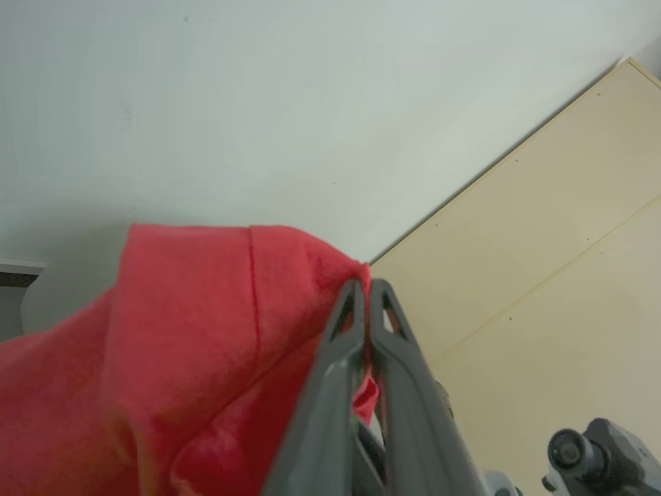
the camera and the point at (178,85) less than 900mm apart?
Yes
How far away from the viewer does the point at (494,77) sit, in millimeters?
976mm
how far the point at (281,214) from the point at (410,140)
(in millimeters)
440mm
